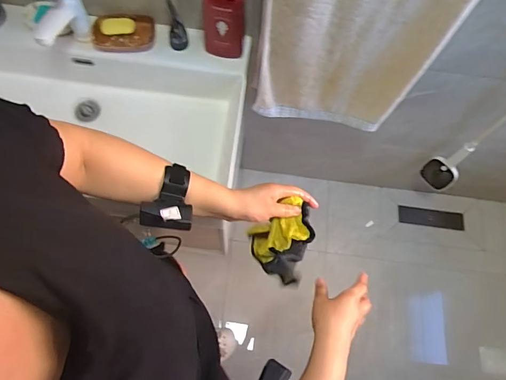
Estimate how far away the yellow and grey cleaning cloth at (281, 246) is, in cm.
64.8
